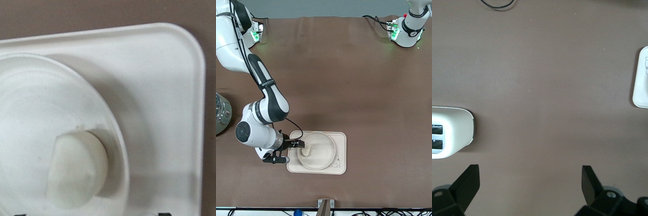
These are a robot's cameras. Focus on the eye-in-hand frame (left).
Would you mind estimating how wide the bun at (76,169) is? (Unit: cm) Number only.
5.2

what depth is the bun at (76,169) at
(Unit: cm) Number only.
22.1

